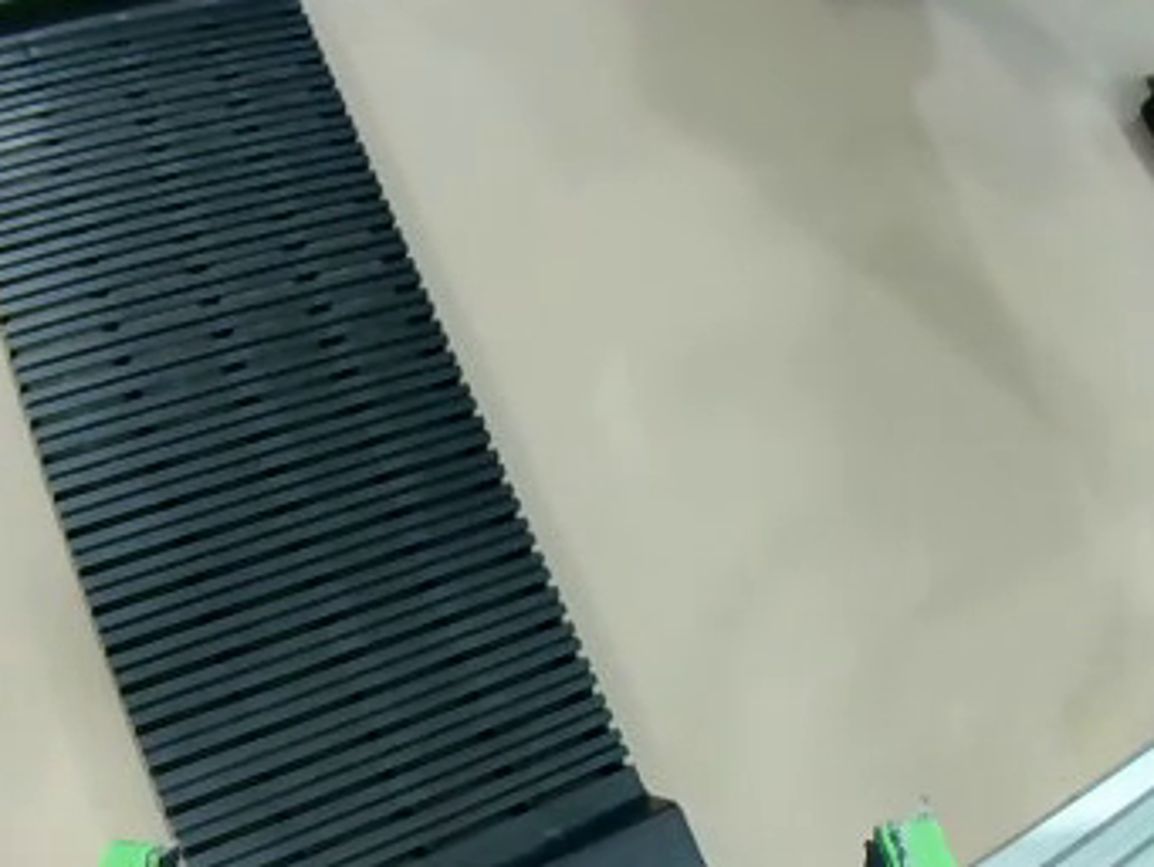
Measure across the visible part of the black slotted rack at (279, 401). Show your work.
Physical size ≈ 17.7 cm
Edges: (64, 540), (457, 366)
Size in the image = √((457 - 64)² + (540 - 366)²) = 430 px
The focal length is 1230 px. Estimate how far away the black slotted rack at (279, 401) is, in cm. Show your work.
Depth = focal length · physical size / size in the image = 1230 · 17.7 / 430 = 50.6 cm
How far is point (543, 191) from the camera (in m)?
0.59
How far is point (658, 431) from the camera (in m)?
0.57
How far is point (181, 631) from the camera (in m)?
0.44
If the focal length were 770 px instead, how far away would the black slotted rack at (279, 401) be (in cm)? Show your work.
Depth = focal length · physical size / size in the image = 770 · 17.7 / 430 = 31.7 cm
